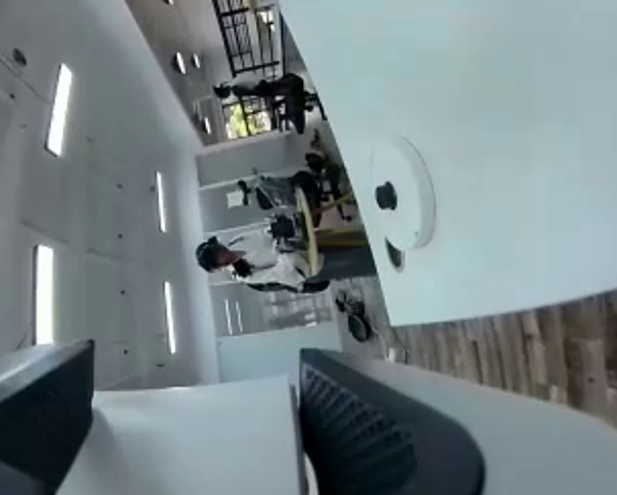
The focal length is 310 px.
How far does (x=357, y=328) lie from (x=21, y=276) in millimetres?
3505

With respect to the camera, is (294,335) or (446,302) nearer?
(446,302)

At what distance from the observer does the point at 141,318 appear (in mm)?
4885

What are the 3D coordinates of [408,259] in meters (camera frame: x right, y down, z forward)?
(0.126, 0.017, 0.411)

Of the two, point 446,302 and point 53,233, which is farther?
point 53,233

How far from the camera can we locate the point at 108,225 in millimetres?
4077

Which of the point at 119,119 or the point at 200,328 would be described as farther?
the point at 200,328

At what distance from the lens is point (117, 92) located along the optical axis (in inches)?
150.24

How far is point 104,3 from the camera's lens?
2.37m

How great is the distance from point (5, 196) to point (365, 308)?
3.85m

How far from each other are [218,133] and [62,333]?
14.250ft

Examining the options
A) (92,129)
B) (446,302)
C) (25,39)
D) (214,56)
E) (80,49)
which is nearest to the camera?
(446,302)

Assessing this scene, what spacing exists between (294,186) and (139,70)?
10.203 feet

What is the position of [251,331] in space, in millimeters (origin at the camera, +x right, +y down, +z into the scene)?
(-966, 1524, 5528)

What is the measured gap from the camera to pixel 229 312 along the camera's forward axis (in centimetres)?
549.0

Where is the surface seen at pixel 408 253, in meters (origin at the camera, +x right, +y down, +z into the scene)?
(0.125, 0.009, 0.405)

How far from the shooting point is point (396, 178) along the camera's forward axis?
0.35 meters

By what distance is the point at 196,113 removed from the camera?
5.24 metres

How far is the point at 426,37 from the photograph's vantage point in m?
0.23

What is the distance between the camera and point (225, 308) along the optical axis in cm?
548.9

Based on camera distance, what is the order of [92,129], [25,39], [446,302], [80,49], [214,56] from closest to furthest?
[446,302] → [25,39] → [80,49] → [92,129] → [214,56]

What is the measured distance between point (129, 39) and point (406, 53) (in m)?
4.45

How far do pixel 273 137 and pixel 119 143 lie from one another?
9.718 ft
